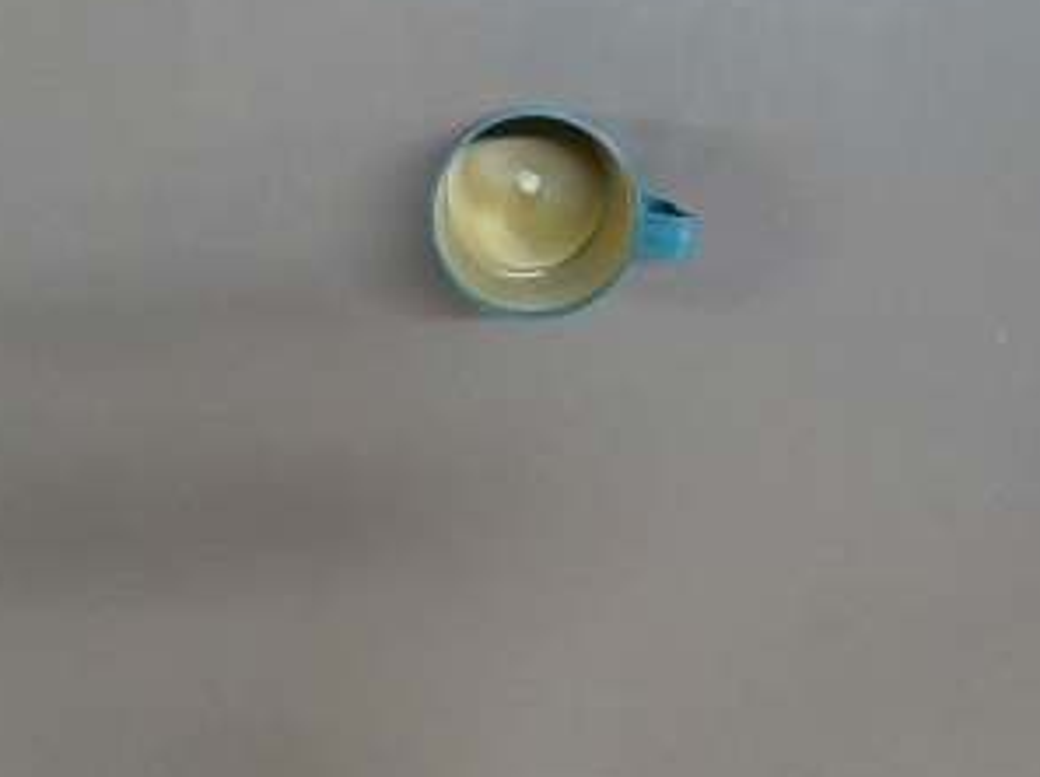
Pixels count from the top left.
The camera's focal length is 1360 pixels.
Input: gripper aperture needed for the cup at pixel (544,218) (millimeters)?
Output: 92 mm
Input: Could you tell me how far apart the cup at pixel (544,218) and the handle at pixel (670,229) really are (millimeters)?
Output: 59 mm
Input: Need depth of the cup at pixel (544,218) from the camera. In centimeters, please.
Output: 61.8 cm
